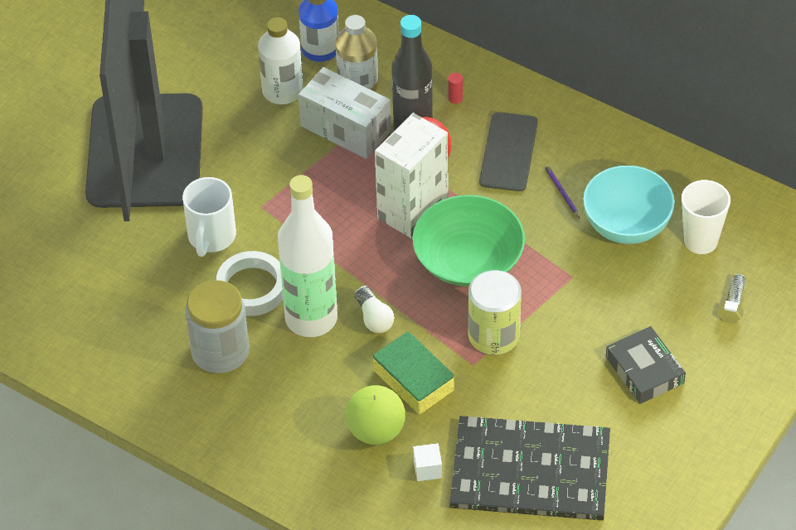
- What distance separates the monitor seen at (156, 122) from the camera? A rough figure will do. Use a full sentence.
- The distance from the camera to the monitor seen at (156, 122) comes out to 3.8 meters.
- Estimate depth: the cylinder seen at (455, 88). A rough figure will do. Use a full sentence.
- Relative to the camera, the cylinder seen at (455, 88) sits at a depth of 3.9 meters.
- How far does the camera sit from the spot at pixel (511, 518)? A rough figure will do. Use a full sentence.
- The depth of the spot at pixel (511, 518) is 3.5 meters.
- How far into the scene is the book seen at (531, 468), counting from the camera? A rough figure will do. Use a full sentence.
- The z-distance from the camera to the book seen at (531, 468) is 3.5 meters.
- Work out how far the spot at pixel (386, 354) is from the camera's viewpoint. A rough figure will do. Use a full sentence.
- Seen from the camera, the spot at pixel (386, 354) lies at a depth of 3.6 meters.
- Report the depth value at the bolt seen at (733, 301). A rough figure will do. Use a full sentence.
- The bolt seen at (733, 301) appears at a camera distance of 3.7 meters.
